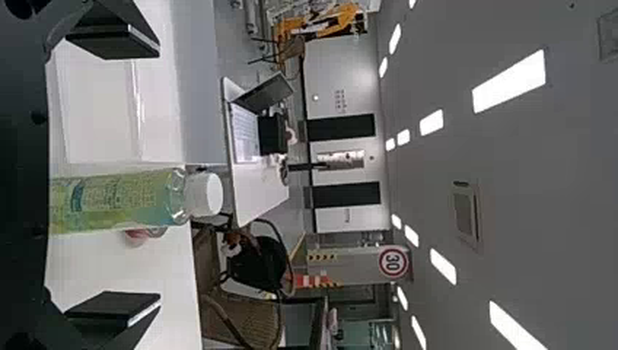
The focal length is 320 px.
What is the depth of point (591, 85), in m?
1.945
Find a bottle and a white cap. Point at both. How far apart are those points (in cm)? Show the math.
Bottle: at (146, 200), depth ≈ 27.0 cm
White cap: at (203, 185), depth ≈ 27.8 cm
Gap across the image ≈ 4.8 cm
Depth gap = 27.8 - 27.0 = 0.8 cm
Straight-line distance = √(gap across the image² + depth gap²) = √(4.8² + 0.8²) = 4.9 cm
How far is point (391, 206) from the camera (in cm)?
703.4
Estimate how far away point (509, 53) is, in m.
2.767
